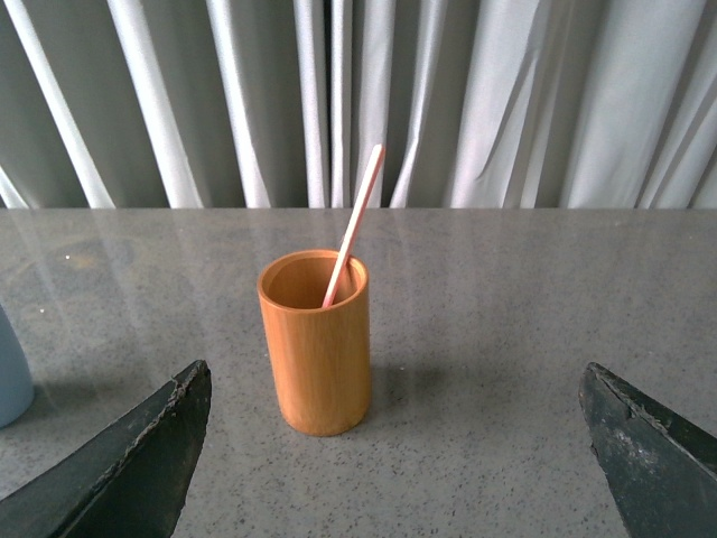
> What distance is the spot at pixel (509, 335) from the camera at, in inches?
approx. 18.1 in
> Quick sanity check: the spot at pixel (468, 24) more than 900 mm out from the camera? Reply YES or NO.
NO
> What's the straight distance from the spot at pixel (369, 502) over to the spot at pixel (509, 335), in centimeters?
approx. 22.9 cm
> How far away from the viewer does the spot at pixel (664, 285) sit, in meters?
approx. 0.528 m
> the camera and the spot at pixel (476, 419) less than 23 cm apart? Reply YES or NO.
NO
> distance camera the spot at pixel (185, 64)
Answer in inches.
approx. 24.6 in
